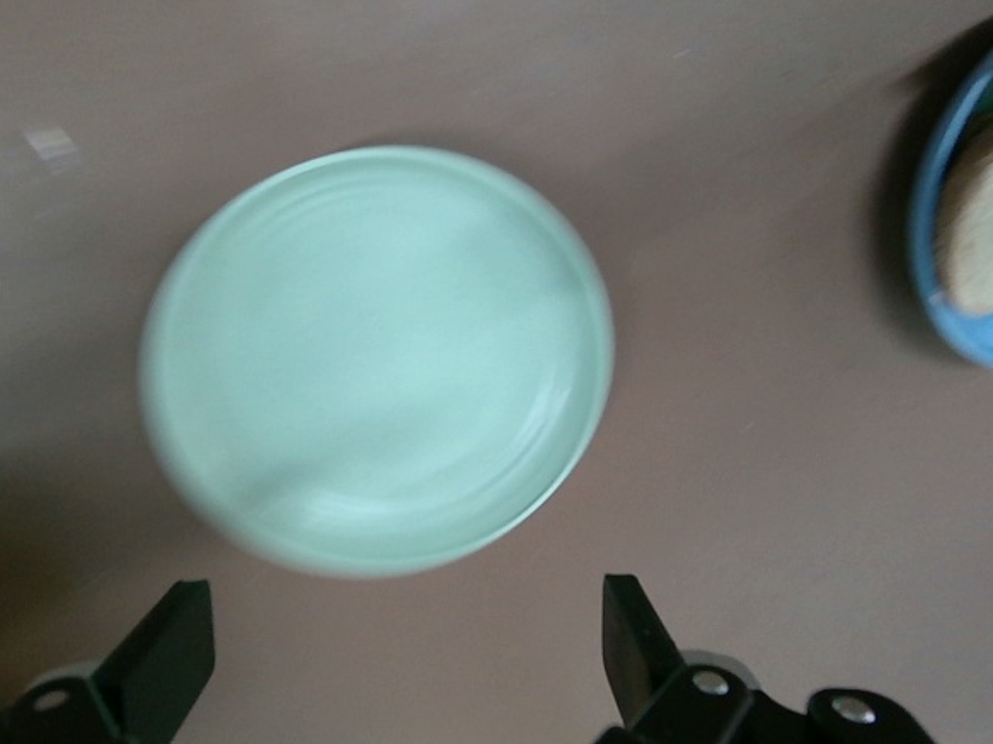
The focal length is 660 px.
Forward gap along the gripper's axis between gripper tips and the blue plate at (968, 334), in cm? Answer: around 19.7cm
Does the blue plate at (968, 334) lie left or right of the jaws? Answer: right
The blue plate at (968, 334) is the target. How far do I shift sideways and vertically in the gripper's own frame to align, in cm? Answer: 29.0cm to the right and 4.9cm up
